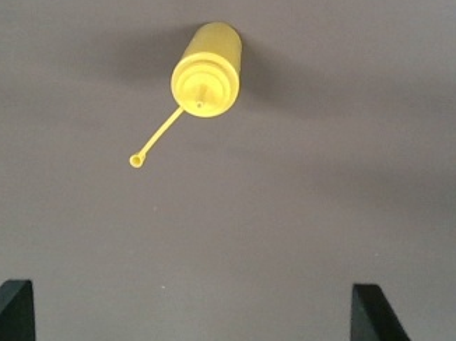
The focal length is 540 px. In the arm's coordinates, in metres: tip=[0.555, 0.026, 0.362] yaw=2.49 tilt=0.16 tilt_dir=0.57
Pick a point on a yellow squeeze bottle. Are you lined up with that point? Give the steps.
Yellow squeeze bottle: at (206, 74)
Going straight down, the gripper lands at: (230, 104)
Offset right in the picture: about -0.016 m
Offset up in the picture: about 0.021 m
Picture right, in the arm's axes = (cos(yaw), sin(yaw)) = (cos(2.49), sin(2.49)) = (-0.795, 0.606)
Picture up, in the arm's axes = (-sin(yaw), cos(yaw)) = (-0.606, -0.795)
Move = offset right * picture right + offset up * picture up = -0.016 * (-0.795, 0.606) + 0.021 * (-0.606, -0.795) = (0.000, -0.026) m
Goal = tip + move = (0.555, 0.026) + (0.000, -0.026) = (0.555, 0.000) m
Length of the move = sqrt(0.000^2 + (-0.026)^2) = 0.026 m
Lined up (within 0.02 m)? 0.026 >= 0.02, so no
